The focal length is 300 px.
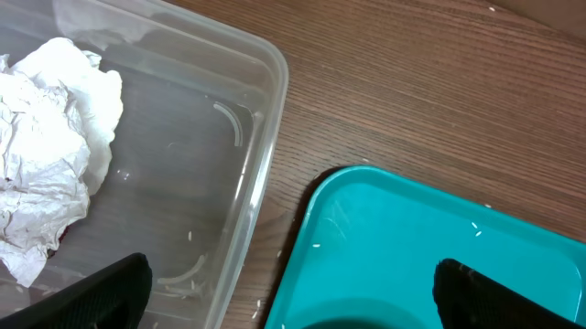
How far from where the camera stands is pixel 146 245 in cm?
22.9

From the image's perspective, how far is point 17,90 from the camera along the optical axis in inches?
7.18

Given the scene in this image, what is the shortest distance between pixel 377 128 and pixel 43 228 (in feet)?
0.839

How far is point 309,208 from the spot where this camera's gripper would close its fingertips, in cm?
14.6

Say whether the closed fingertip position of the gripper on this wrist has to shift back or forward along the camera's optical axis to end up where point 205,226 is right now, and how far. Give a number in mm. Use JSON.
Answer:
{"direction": "forward", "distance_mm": 142}

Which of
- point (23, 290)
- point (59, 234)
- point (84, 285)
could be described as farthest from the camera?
point (23, 290)

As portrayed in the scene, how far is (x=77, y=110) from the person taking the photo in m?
0.201

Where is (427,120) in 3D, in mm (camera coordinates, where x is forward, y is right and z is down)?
(278, 125, -43)

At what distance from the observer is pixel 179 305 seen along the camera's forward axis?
0.759 feet

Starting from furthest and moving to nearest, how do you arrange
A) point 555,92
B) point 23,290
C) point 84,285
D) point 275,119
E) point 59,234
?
point 555,92, point 23,290, point 59,234, point 275,119, point 84,285

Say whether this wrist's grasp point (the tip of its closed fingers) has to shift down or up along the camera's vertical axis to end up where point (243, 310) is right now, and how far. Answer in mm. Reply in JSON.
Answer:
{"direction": "down", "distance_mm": 85}

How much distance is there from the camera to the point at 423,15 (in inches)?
11.15

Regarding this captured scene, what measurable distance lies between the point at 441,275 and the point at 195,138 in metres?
0.202

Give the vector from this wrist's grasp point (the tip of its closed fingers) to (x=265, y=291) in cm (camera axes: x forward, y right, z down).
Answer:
(15.0, -2.2, 7.0)

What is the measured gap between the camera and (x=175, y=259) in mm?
232

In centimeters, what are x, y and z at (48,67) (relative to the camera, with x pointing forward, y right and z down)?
(19.6, -16.3, -6.5)

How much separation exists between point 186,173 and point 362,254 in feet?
0.534

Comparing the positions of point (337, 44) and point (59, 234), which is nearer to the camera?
point (59, 234)

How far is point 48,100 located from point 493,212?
13.74 inches

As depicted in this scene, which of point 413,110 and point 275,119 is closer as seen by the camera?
point 275,119

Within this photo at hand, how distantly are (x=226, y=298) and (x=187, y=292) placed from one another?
0.108 m

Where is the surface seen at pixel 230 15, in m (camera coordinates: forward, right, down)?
(0.256, -0.055, -0.130)

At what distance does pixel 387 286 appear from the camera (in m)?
0.260

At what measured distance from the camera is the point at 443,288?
90mm

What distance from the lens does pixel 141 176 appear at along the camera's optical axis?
233 mm

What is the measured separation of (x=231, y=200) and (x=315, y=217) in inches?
2.79

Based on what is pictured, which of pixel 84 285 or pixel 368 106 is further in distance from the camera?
pixel 368 106
